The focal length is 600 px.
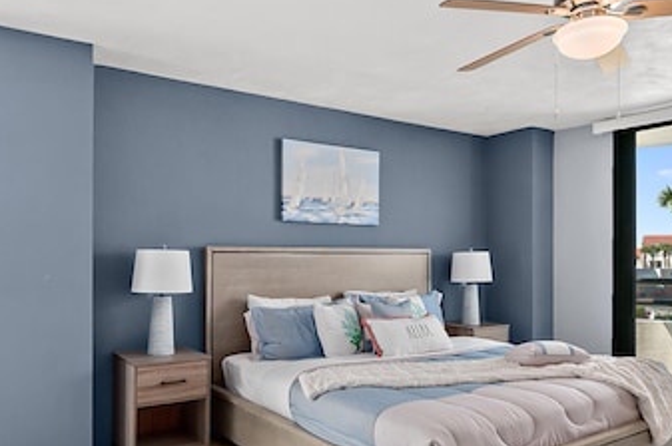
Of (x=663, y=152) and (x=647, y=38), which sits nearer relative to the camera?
(x=647, y=38)

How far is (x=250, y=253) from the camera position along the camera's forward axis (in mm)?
4408

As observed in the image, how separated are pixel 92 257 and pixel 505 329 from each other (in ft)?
11.6

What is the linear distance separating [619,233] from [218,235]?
342 cm

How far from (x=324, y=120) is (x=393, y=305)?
1634 mm

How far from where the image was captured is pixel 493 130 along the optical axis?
19.0ft

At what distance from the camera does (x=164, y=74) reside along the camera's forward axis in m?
4.12

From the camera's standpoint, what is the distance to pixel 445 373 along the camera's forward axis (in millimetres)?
3186

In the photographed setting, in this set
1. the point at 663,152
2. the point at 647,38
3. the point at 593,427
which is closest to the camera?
the point at 593,427

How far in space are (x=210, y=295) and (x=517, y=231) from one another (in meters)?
3.06

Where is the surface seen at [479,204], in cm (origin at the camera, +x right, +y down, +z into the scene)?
(146, -18, 604)

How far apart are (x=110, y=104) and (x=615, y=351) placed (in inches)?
175

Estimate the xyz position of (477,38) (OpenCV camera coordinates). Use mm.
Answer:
(795, -1021, 3413)

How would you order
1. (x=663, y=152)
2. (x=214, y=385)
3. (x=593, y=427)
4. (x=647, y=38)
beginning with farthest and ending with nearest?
(x=663, y=152) > (x=214, y=385) > (x=647, y=38) > (x=593, y=427)

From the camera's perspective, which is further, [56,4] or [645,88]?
[645,88]

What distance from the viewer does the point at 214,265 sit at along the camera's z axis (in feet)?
13.9

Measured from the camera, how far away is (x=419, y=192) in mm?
5570

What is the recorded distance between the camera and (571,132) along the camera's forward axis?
5.60 m

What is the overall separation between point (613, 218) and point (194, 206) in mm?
3540

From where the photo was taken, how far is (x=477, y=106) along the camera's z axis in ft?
16.0

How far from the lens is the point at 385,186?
5320 millimetres

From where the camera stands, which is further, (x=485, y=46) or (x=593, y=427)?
(x=485, y=46)

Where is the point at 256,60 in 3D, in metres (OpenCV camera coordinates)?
(-0.49, -1.00, 3.81)
